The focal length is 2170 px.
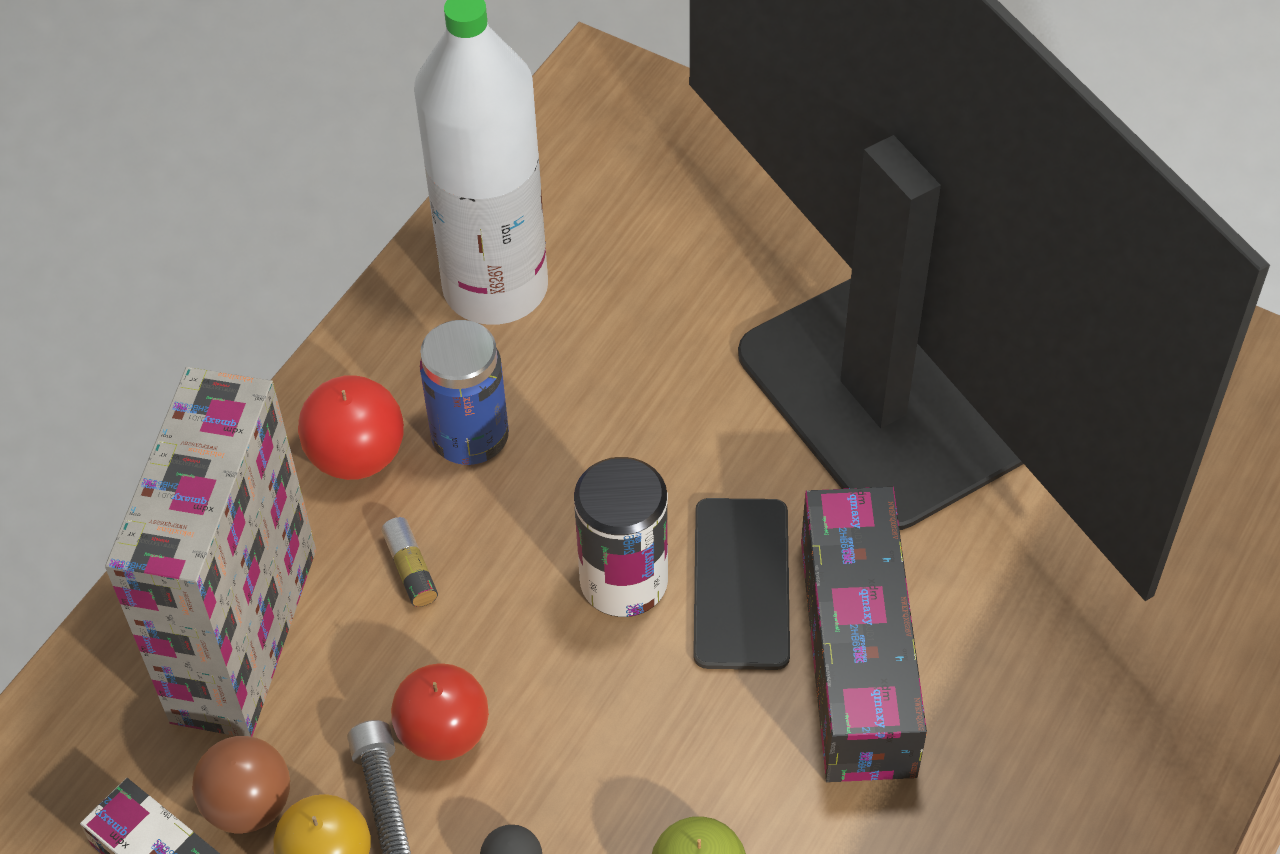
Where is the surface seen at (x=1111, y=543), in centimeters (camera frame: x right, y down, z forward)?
(32.7, 8.1, 150.1)

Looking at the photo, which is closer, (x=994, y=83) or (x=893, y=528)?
(x=994, y=83)

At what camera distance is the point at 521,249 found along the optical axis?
1707mm

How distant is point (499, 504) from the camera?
1.668m

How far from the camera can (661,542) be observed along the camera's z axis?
5.087 feet

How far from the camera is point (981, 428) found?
1691 mm

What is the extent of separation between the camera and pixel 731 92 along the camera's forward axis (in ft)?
5.635

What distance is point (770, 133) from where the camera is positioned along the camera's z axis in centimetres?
168.8

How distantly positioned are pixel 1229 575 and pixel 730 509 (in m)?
0.377

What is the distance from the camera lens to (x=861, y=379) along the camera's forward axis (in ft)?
5.516

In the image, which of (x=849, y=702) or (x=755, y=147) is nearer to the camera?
(x=849, y=702)

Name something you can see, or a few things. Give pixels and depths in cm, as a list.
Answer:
- battery (409,562): 161.5 cm
- box (862,636): 151.4 cm

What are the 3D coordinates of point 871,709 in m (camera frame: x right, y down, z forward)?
(0.158, 0.193, 1.481)

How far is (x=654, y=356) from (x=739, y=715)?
1.082ft

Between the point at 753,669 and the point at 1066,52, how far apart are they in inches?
57.35

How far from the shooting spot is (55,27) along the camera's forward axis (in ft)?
9.334

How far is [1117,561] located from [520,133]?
53.3 cm

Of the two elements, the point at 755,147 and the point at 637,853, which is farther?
the point at 755,147
